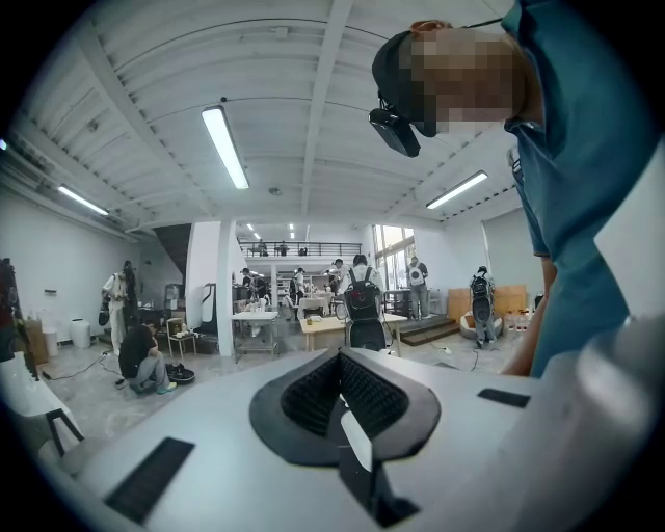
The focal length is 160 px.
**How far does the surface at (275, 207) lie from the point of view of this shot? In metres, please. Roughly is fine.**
2.8

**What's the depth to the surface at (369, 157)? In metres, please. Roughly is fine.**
1.8

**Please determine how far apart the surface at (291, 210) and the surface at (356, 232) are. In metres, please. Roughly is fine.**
2.7

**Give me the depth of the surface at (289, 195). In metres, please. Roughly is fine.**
2.6

